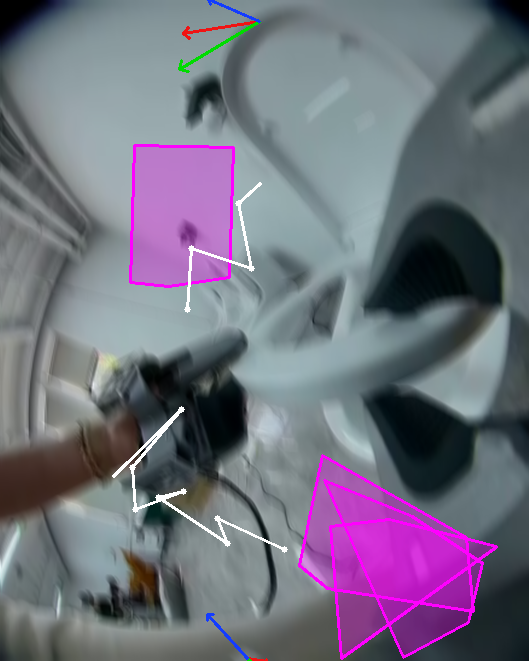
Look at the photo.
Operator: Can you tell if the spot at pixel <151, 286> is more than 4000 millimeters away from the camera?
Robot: no
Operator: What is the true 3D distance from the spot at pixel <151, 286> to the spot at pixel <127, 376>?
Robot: roughly 2543 millimeters
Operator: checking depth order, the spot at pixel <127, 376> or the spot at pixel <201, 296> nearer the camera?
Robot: the spot at pixel <127, 376>
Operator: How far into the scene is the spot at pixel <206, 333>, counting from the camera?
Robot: roughly 2562 millimeters
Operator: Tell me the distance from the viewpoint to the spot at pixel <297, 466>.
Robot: roughly 796 millimeters
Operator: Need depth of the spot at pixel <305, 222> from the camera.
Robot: roughly 881 millimeters
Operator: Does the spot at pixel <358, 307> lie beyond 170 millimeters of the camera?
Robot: yes
